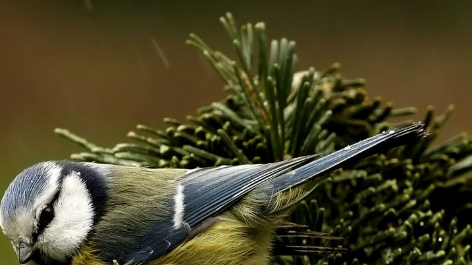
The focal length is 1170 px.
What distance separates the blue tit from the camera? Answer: 320 mm
